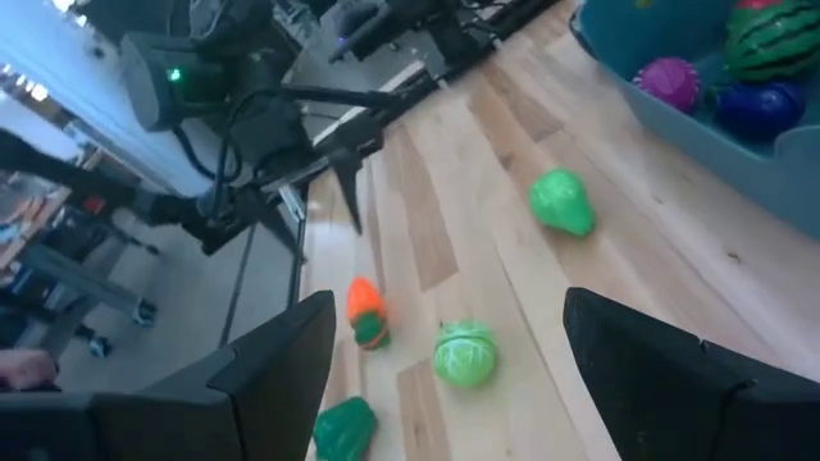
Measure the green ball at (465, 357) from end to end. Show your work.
True size: about 4.8 cm
Opposite edges: (465, 322), (465, 387)
Apparent size = 387 - 322 = 65 px
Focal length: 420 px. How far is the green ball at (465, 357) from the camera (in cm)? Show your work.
Depth = focal length * true size / apparent size = 420 * 4.8 / 65 = 31.0 cm
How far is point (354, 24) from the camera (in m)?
1.03
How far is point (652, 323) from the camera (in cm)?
8.2
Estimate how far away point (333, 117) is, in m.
0.87
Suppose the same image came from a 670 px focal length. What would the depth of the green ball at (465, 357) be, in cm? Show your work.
Depth = focal length * true size / apparent size = 670 * 4.8 / 65 = 49.5 cm
